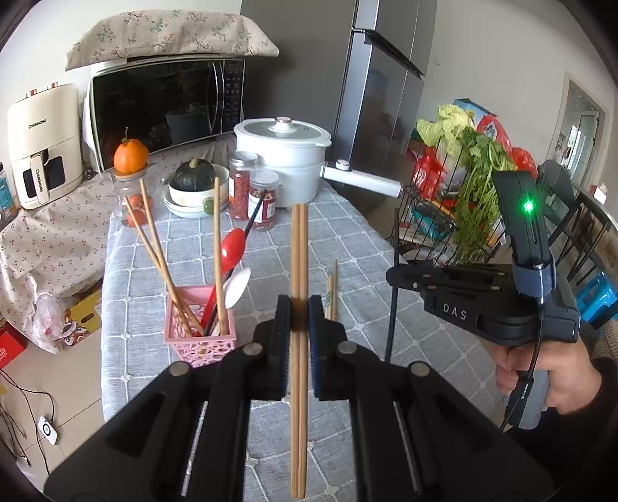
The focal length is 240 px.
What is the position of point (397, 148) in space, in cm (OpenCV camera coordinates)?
(51.9, -49.6, 109.9)

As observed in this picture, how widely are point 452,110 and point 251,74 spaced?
29.88 inches

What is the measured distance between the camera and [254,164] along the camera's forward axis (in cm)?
45.7

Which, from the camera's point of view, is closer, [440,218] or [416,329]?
[416,329]

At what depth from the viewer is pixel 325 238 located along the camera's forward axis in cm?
51.4

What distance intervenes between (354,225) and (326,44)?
0.574 metres

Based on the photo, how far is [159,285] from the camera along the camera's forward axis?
1.167ft

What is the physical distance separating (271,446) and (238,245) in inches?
9.46

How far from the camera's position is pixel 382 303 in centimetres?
39.3

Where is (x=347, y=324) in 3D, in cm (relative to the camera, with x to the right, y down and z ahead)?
(7.8, 12.9, 35.5)

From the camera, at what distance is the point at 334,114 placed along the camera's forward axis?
0.660 m

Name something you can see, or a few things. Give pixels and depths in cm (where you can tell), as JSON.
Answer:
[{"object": "pink lattice holder", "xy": [201, 336]}, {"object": "squash", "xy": [193, 189], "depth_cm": 47.4}, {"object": "black chopstick", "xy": [393, 309]}, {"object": "red spoon", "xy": [233, 247], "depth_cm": 24.2}, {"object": "grey checked tablecloth", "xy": [270, 251], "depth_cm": 46.3}]

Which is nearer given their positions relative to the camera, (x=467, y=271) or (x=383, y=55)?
(x=467, y=271)

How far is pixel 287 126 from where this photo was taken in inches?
20.18

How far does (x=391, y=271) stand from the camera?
22.3cm

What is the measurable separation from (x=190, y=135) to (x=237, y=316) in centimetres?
52.7

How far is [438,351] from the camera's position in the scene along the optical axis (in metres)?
0.311

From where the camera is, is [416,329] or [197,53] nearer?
[416,329]
